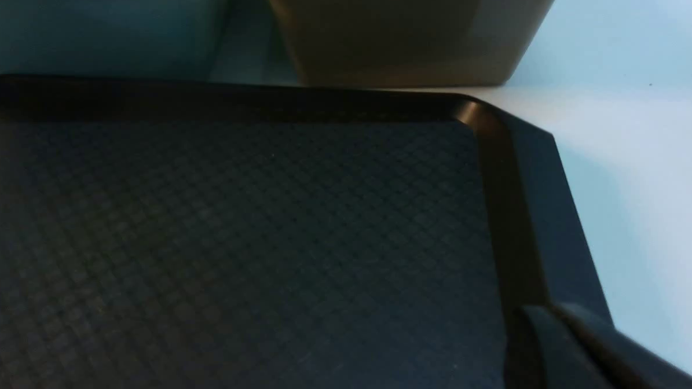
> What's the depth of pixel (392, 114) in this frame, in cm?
About 40 centimetres.
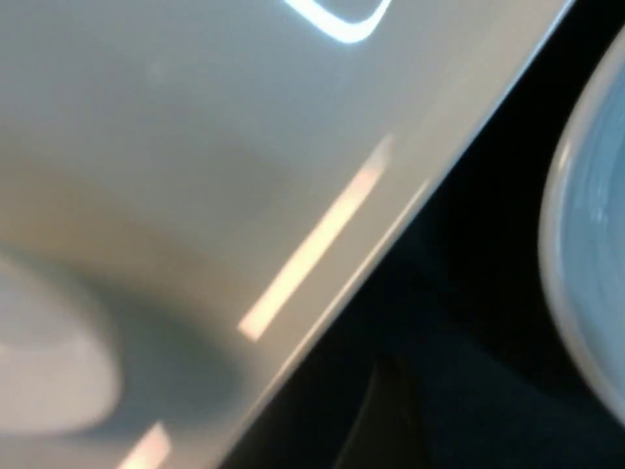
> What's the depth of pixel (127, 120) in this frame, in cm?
About 14 centimetres.
